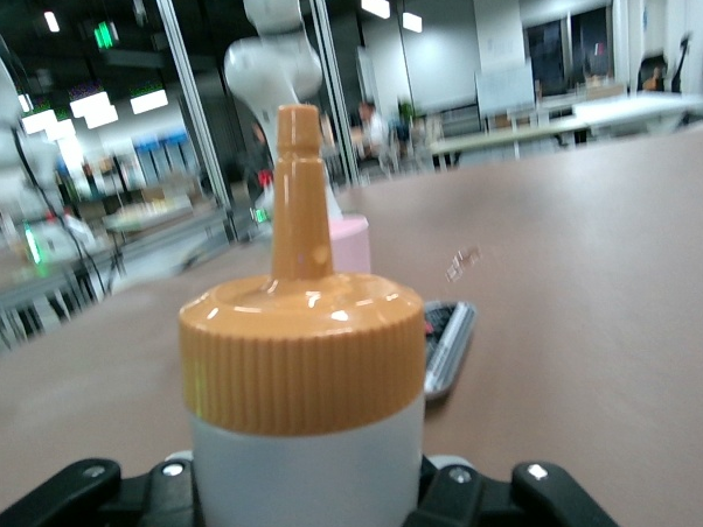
By my estimate, the surface at 216,269 is 845 millimetres from the camera.
The camera is separated from the surface at 276,199 by 98 millimetres.
Relative to the camera, the surface at 243,451 sits at a depth of 84 millimetres.
